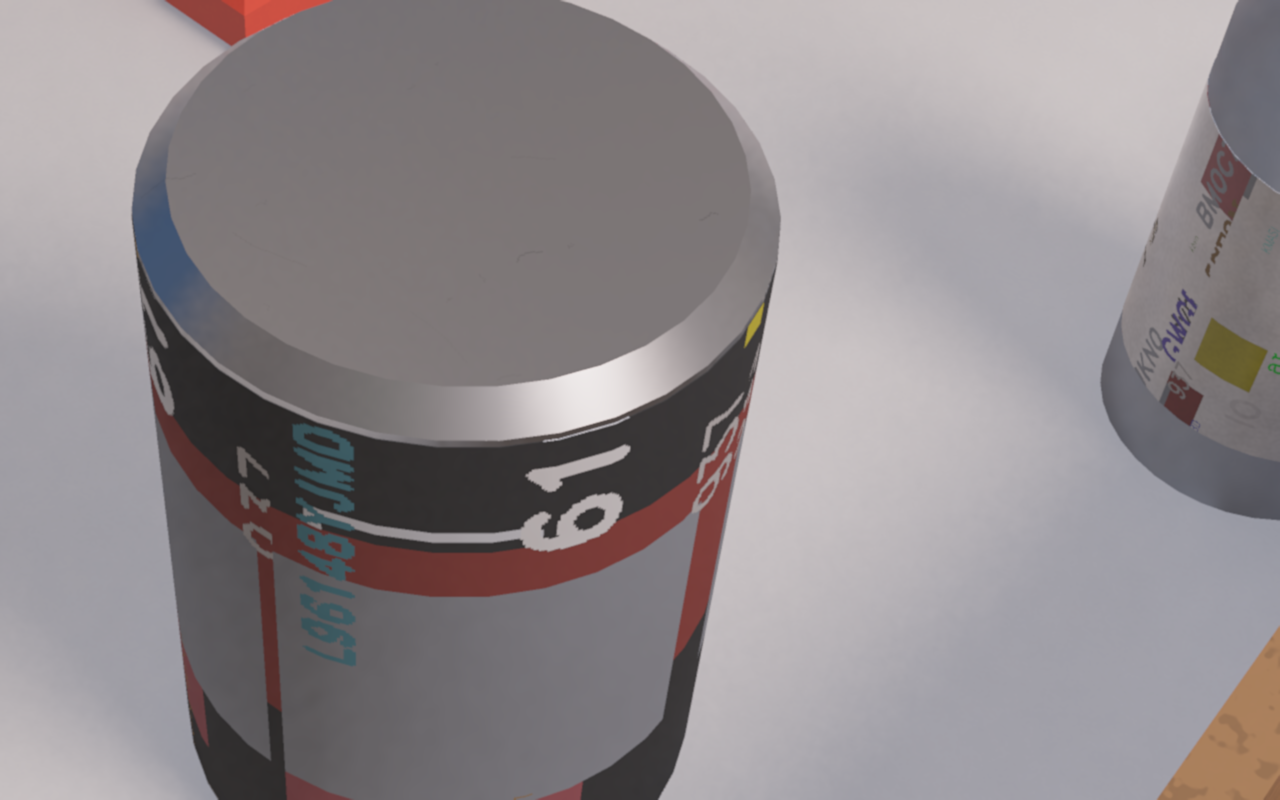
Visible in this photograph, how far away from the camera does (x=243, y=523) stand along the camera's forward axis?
9.91 inches

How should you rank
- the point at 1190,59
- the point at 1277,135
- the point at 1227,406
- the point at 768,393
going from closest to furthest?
the point at 1277,135 → the point at 1227,406 → the point at 768,393 → the point at 1190,59

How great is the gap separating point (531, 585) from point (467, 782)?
42mm

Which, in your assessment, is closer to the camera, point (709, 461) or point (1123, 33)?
point (709, 461)

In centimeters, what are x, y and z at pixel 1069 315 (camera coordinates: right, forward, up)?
(7.8, 39.9, 1.5)

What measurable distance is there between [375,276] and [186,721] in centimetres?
11.4

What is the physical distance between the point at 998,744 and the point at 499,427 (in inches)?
5.40

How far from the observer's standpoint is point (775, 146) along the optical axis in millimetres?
422

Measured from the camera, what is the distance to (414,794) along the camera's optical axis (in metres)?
0.282

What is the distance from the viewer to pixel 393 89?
0.846ft

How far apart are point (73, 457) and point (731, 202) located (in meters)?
0.151

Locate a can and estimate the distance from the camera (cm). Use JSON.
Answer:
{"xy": [448, 396], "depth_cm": 22.9}

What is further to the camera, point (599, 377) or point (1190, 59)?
point (1190, 59)

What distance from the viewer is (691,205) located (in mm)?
249

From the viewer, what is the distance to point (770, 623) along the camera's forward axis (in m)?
0.348

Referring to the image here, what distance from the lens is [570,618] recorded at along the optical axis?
0.259 metres

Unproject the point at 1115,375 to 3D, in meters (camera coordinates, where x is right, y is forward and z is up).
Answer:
(0.082, 0.379, 0.004)

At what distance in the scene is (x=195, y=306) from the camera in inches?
9.26
